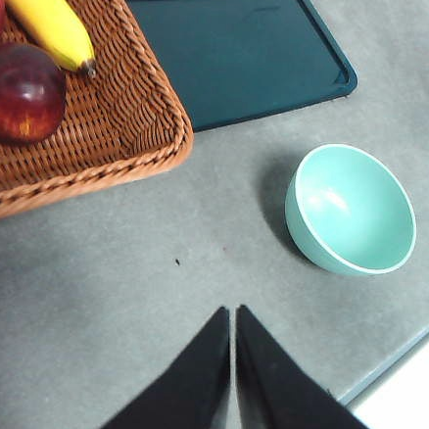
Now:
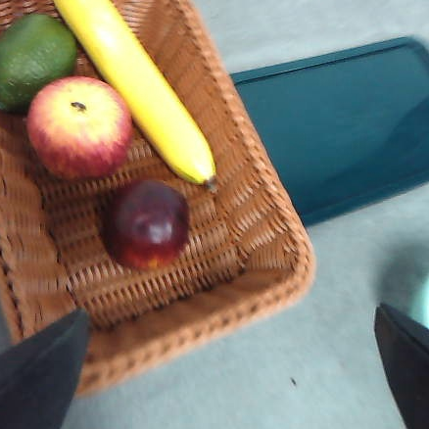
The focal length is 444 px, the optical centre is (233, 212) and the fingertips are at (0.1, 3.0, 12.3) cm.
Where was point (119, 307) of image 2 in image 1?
out of view
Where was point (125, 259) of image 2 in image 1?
out of view
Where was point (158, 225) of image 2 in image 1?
[29, 82]
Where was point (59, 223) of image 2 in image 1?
out of view
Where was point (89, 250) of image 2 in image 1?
out of view
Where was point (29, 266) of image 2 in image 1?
out of view
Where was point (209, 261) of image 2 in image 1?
[90, 148]
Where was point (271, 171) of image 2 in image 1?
[151, 56]
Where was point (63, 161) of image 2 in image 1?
out of view
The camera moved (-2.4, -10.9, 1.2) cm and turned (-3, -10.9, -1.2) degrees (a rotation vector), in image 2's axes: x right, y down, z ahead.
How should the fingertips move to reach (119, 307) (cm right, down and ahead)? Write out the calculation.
Same point in image 1: out of view, so can't triangulate
Estimated depth: about 32.0 cm
Right of the camera = (x - centre x) * depth / focal length = (119 - 233) * 32.0 / 444 = -8.2 cm
Down from the camera = (y - centre y) * depth / focal length = (307 - 212) * 32.0 / 444 = 6.8 cm
From the fingertips = (right, down, depth) - fingertips = (-8.2, 6.8, 32.0) - (0.1, 3.0, 12.3) = (-8.3, 3.8, 19.7) cm
Would the fingertips close on that exact spot? no
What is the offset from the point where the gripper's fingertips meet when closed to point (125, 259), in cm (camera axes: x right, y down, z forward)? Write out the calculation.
Same point in image 1: out of view, so can't triangulate
Estimated depth: about 29.9 cm
Right of the camera = (x - centre x) * depth / focal length = (125 - 233) * 29.9 / 444 = -7.3 cm
Down from the camera = (y - centre y) * depth / focal length = (259 - 212) * 29.9 / 444 = 3.2 cm
From the fingertips = (right, down, depth) - fingertips = (-7.3, 3.2, 29.9) - (0.1, 3.0, 12.3) = (-7.4, 0.2, 17.6) cm
Would the fingertips close on that exact spot? no
